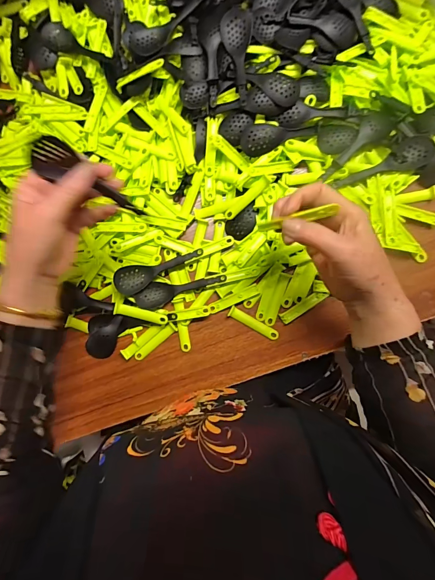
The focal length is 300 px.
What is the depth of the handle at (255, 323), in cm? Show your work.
Opposite edges: (229, 310), (278, 337)
Actual span ≈ 7.9 cm
Span in pixels = √((278 - 229)² + (337 - 310)²) = 56 px
Distance = focal length × actual span / span in pixels = 300 × 7.9 / 56 = 42.3 cm
